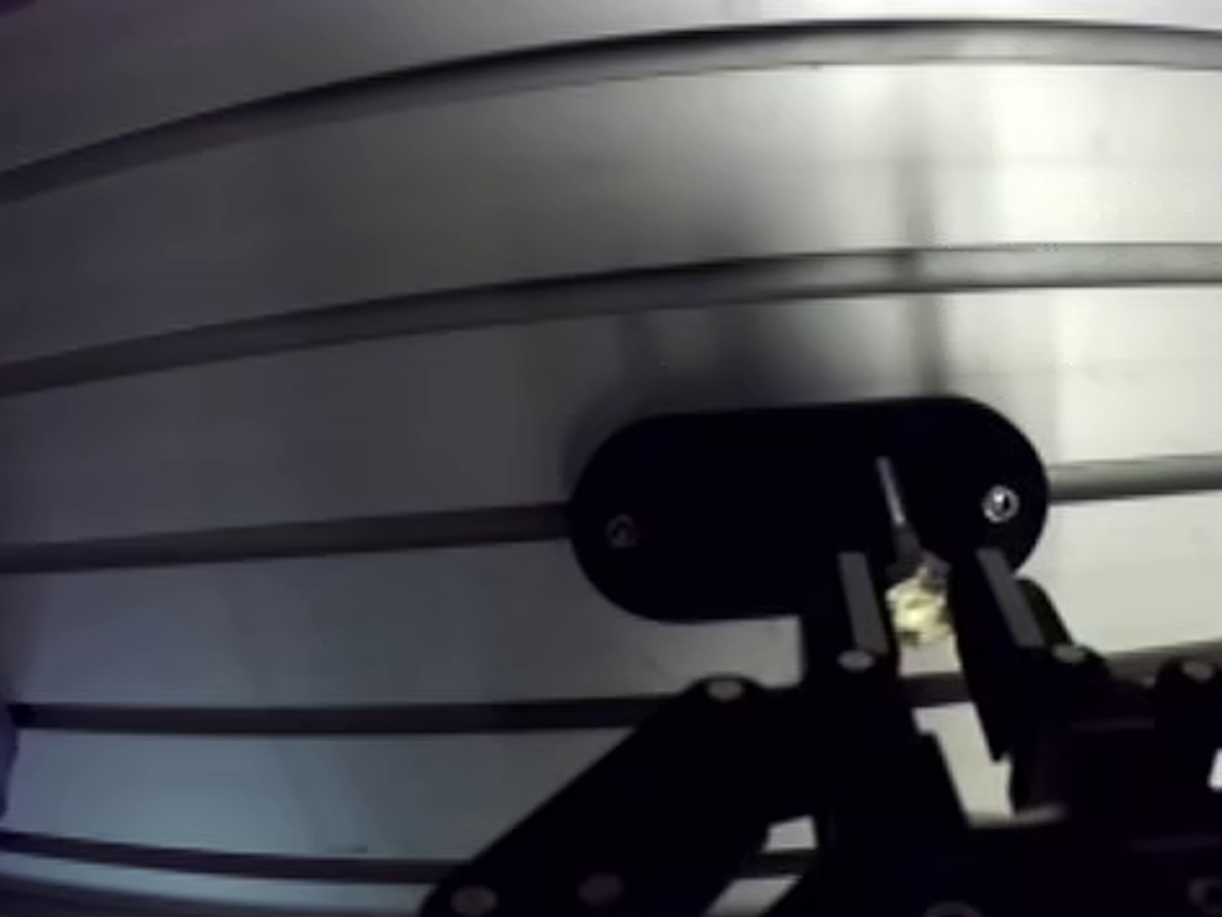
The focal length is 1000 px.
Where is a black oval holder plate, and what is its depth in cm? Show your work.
Position in the image: (723, 498)
Endpoints: (570, 526), (1048, 493)
Span in pixels = sqrt((1048 - 570)**2 + (526 - 493)**2) = 479 px
Physical span ~ 10.4 cm
Depth = focal length * physical span / span in pixels = 1000 * 10.4 / 479 = 21.7 cm
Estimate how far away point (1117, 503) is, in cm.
22.2
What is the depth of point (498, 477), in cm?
21.7
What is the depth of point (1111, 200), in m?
0.20
